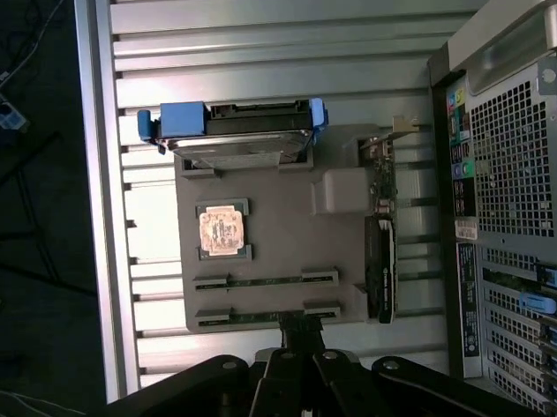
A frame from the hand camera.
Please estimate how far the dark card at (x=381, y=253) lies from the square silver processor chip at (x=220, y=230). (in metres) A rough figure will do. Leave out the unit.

0.16

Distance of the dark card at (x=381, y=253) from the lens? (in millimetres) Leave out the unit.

292

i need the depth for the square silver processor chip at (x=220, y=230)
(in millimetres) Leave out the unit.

349

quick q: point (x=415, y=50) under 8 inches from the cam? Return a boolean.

false

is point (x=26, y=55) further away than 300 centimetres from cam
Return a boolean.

false

